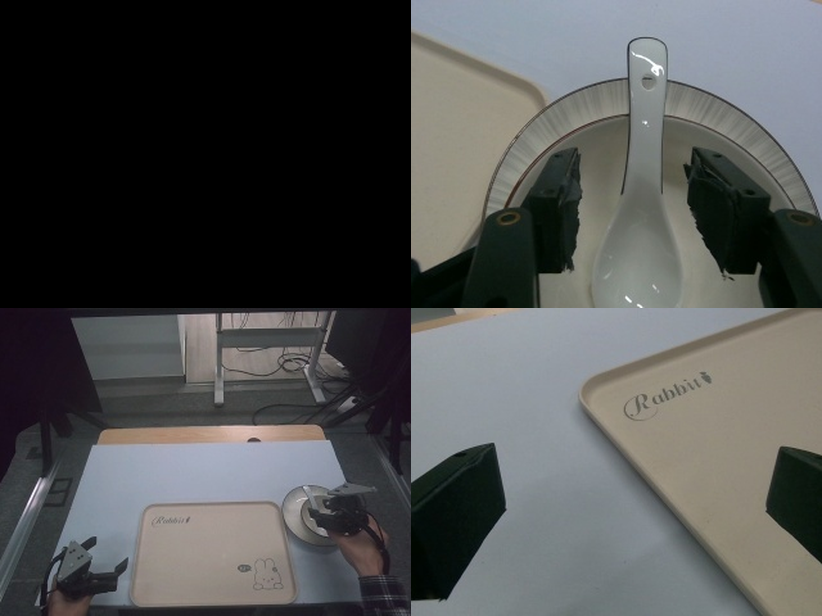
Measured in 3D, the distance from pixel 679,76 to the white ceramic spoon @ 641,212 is 14.7 centimetres.
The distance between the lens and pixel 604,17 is 26.2 centimetres.
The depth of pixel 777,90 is 23.8 centimetres.
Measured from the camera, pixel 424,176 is 17.7 centimetres away.
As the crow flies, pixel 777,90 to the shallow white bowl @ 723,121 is 8.8 centimetres.
